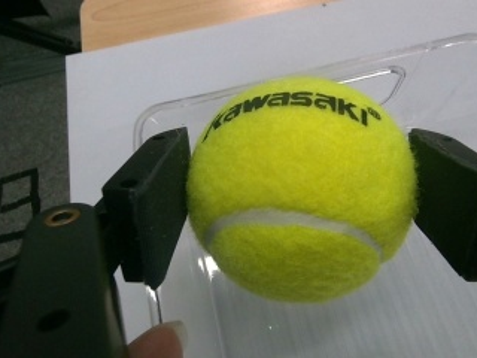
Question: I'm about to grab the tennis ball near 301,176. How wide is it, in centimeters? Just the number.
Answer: 6.6

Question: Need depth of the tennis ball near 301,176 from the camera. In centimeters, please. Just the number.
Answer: 7.9

